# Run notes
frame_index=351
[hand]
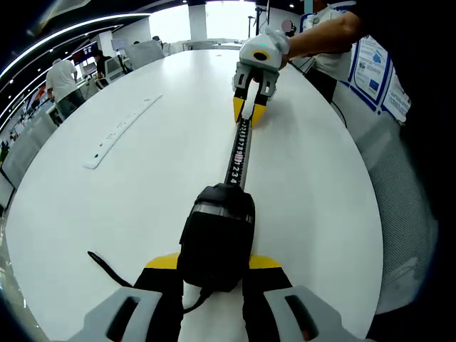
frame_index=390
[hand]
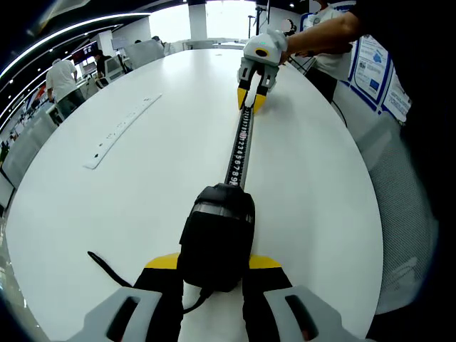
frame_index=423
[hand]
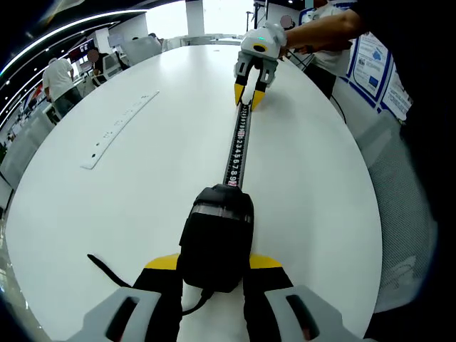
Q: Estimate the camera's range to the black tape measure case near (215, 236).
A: 3.1 in
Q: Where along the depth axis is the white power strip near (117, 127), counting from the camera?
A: 10.9 in
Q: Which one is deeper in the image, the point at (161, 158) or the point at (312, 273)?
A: the point at (161, 158)
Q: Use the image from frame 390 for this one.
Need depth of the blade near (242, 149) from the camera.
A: 8.9 in
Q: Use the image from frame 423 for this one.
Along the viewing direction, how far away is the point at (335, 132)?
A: 10.9 in
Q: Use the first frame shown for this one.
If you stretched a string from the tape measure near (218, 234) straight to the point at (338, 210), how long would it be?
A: 8.1 in
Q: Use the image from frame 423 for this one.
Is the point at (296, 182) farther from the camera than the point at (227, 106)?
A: nope
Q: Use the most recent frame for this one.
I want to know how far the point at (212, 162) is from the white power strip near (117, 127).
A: 9.9 in
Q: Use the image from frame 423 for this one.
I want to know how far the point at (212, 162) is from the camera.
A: 8.5 in
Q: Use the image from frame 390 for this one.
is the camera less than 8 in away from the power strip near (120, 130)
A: nope
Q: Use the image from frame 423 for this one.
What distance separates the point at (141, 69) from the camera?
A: 23.3 in
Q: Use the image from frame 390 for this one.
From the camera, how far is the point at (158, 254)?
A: 5.8 in
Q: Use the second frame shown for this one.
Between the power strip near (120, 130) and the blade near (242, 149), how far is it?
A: 11.1 in
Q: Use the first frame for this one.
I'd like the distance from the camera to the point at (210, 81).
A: 17.1 in
